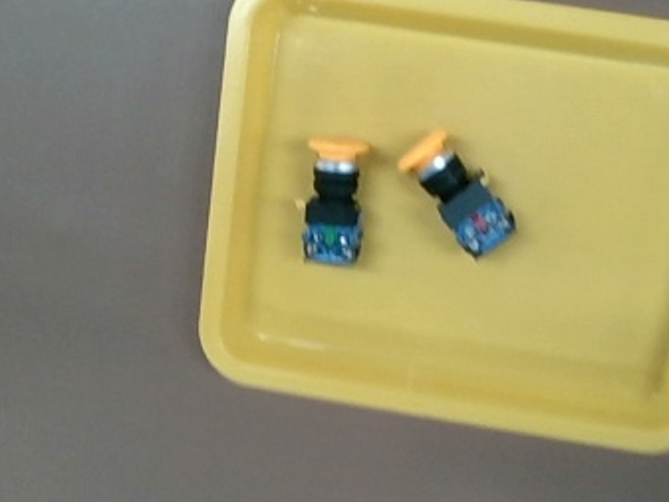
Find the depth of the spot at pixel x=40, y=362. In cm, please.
56.4 cm

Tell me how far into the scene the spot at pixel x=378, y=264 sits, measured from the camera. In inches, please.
20.1 in

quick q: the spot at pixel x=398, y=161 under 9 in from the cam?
No

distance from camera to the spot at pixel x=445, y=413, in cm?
50.1 cm

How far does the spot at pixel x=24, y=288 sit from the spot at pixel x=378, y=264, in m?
0.252 m

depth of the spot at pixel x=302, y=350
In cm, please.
52.9 cm

